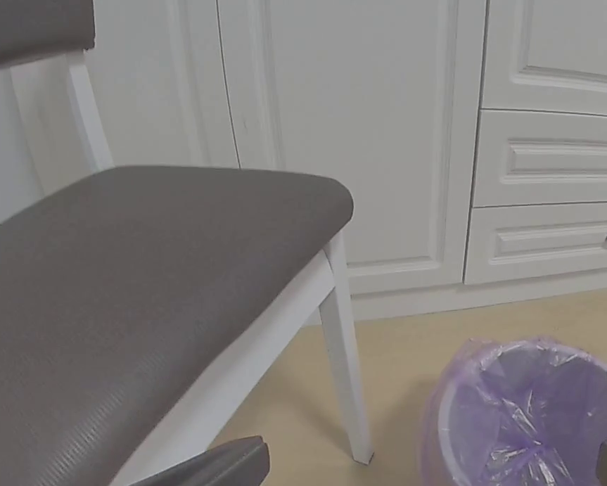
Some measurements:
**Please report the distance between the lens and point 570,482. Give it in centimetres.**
27.5 centimetres

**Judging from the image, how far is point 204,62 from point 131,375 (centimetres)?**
51.4 centimetres

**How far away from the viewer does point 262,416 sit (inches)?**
24.4 inches

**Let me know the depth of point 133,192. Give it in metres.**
0.360 metres

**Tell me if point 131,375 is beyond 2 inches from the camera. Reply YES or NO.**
YES

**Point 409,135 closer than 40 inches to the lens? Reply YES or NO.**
YES

